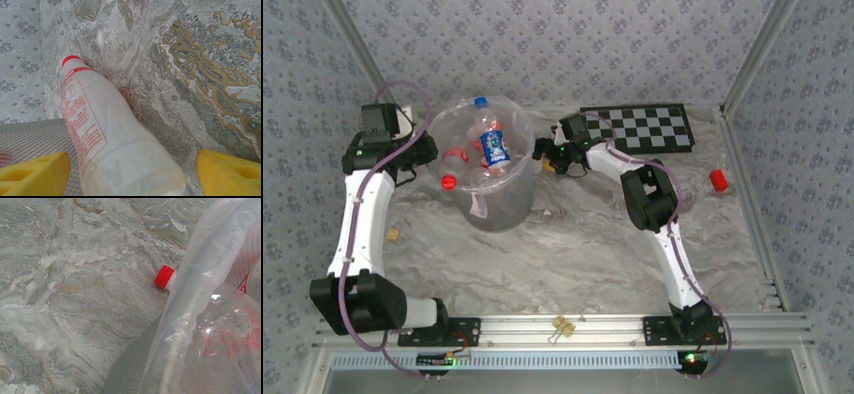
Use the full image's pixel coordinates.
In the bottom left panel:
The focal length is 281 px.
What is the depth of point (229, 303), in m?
0.187
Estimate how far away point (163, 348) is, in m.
0.073
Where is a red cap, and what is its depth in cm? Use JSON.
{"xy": [163, 278], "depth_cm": 38.2}
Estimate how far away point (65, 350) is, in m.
0.340
